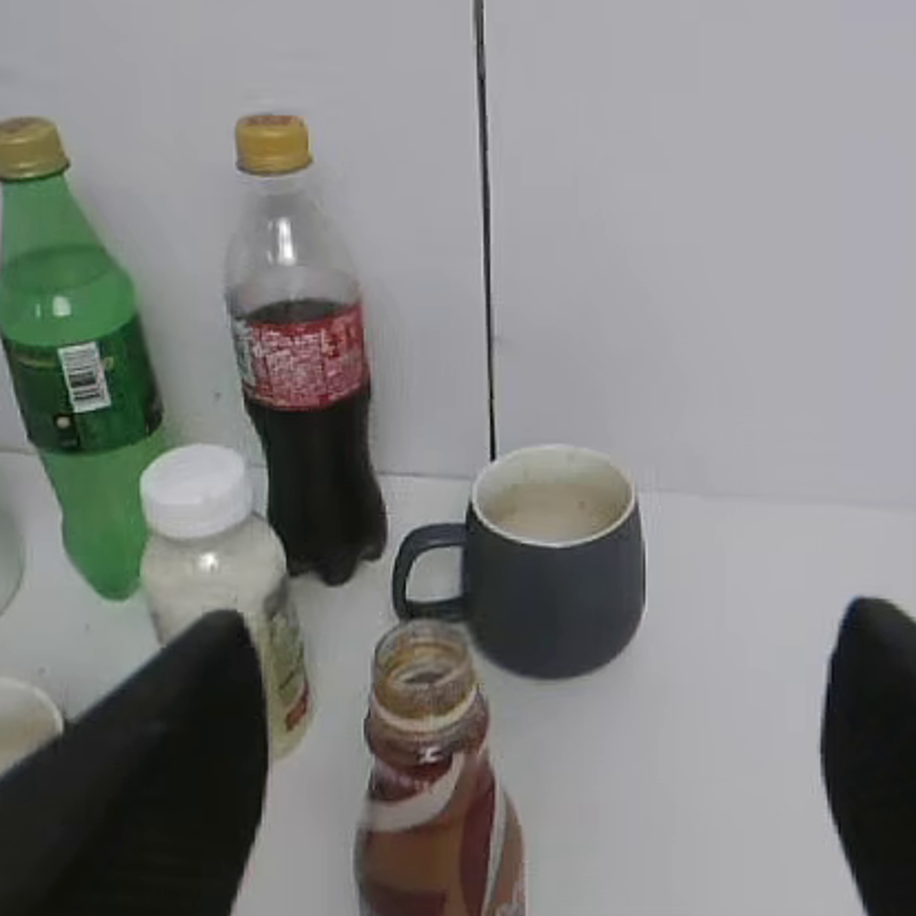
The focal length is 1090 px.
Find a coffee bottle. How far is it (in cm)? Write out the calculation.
Location: (435, 863)
Edge pixels: (358, 829), (518, 822)
Size in the image = √((518 - 358)² + (829 - 822)²) = 160 px
Physical size ≈ 5.0 cm
Depth = focal length × physical size / size in the image = 1090 × 5.0 / 160 = 34.1 cm
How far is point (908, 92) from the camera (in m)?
0.48
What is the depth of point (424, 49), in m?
0.49
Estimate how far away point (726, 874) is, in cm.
42.2
